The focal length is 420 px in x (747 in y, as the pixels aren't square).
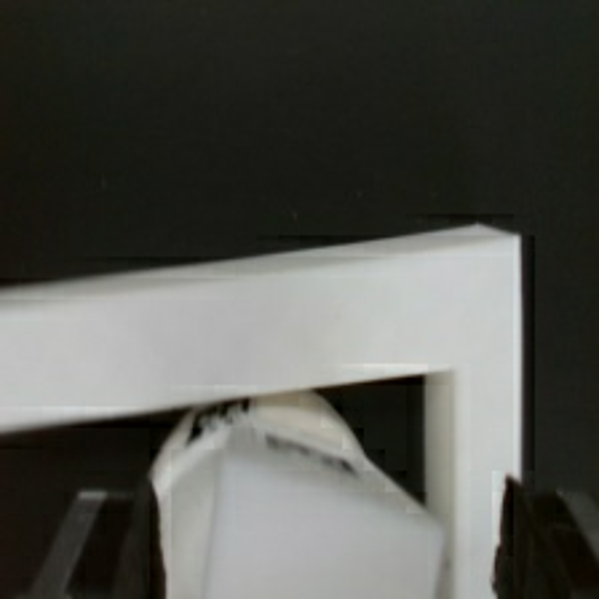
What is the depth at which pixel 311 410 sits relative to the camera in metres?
0.133

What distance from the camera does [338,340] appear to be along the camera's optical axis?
12.2 centimetres

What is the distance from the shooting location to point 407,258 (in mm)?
121

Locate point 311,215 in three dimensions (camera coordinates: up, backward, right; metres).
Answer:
(0.016, -0.148, 0.003)

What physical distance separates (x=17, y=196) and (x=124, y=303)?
0.187 feet

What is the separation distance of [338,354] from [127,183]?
0.080m

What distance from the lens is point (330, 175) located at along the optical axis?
0.481ft

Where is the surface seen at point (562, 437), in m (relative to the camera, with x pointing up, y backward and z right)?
(-0.030, -0.159, 0.097)

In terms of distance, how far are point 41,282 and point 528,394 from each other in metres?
0.175

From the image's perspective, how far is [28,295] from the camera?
12.4 cm

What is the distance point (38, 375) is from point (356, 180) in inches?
4.09

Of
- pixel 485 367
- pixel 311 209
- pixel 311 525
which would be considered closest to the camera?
pixel 311 525

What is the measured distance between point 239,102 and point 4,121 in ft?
0.258

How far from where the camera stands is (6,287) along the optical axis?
0.479 feet

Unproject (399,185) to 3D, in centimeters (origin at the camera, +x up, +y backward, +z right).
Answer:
(2.1, -14.8, 3.4)

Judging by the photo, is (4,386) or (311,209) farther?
(311,209)

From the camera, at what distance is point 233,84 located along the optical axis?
14.3 centimetres

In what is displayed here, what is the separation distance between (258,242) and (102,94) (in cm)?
5.8

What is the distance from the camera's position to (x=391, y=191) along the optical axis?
0.485 feet

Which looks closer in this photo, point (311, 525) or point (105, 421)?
point (311, 525)

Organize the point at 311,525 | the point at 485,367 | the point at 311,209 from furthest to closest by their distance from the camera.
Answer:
the point at 311,209 → the point at 485,367 → the point at 311,525

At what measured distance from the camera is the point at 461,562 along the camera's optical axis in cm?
13.2

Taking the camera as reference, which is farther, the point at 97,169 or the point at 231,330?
the point at 97,169
